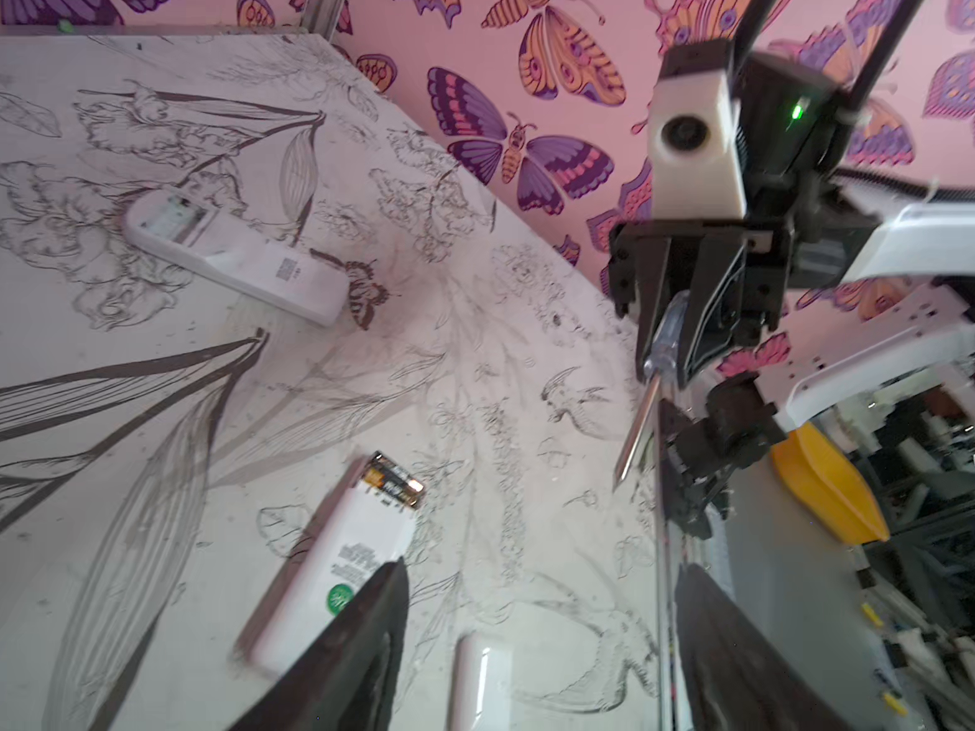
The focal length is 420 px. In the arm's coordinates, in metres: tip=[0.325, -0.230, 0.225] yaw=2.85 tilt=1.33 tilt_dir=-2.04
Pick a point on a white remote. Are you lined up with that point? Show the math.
White remote: at (176, 227)
Going straight down, the gripper lands at: (288, 725)
Offset right in the image ≈ -0.182 m
Offset up in the image ≈ 0.249 m
Image right, in the arm's axes = (cos(yaw), sin(yaw)) = (cos(2.85), sin(2.85)) = (-0.958, 0.287)
Image up, in the arm's axes = (-sin(yaw), cos(yaw)) = (-0.287, -0.958)
Move = offset right × image right + offset up × image up = -0.182 × (-0.958, 0.287) + 0.249 × (-0.287, -0.958) = (0.103, -0.291) m
Goal = tip + move = (0.325, -0.230) + (0.103, -0.291) = (0.428, -0.521) m
Distance to move = √(0.103² + (-0.291)²) = 0.309 m
Lined up (within 0.02 m)? 0.309 ≥ 0.02, so no
